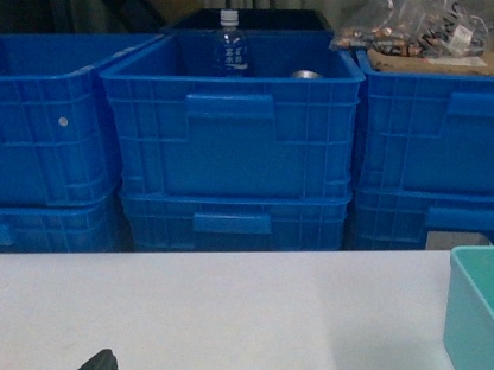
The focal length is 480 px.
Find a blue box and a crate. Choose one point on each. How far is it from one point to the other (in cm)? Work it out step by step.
Blue box: pixel (486, 135), depth ≈ 61.8 cm
Crate: pixel (267, 134), depth ≈ 59.3 cm
Offset in the image plane ≈ 28.2 cm
Depth offset = 61.8 - 59.3 = 2.5 cm
Distance = √(offset in the image plane² + depth offset²) = √(28.2² + 2.5²) = 28.3 cm
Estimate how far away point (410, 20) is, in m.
0.755
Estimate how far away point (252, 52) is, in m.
0.921
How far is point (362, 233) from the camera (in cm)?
71.1
